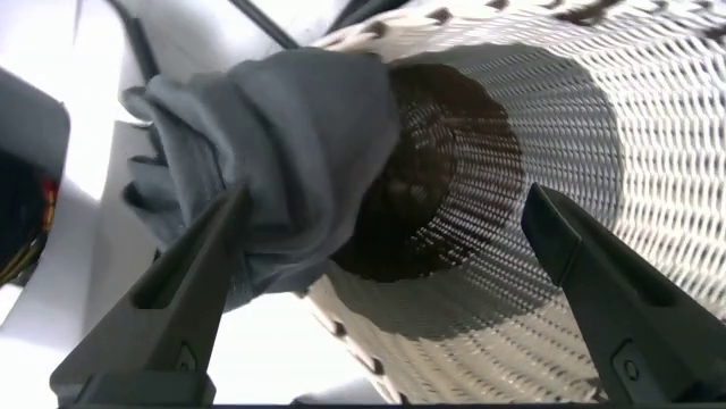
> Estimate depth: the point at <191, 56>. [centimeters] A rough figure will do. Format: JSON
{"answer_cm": 52}
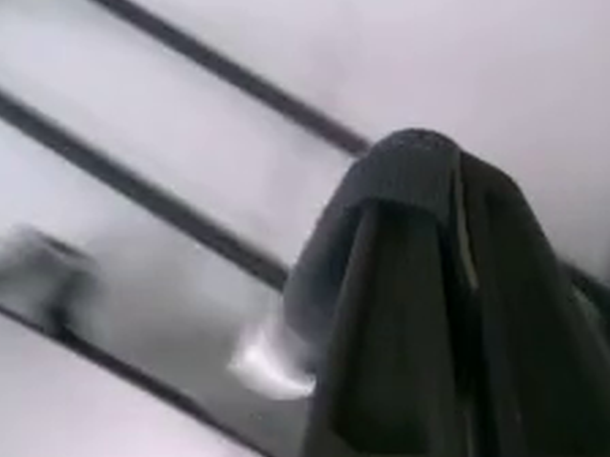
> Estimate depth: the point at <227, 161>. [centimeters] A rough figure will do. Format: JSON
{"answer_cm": 82}
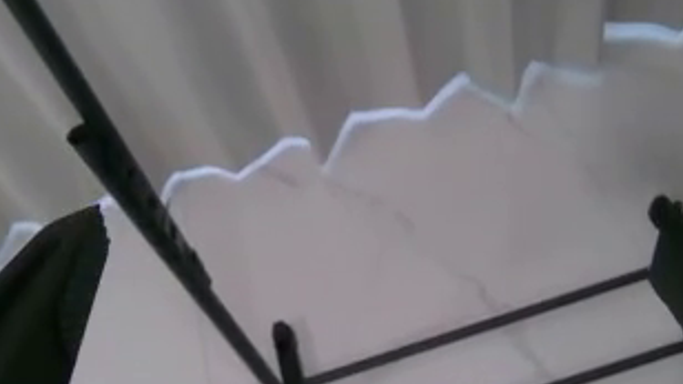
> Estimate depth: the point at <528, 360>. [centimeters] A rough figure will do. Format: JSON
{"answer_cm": 118}
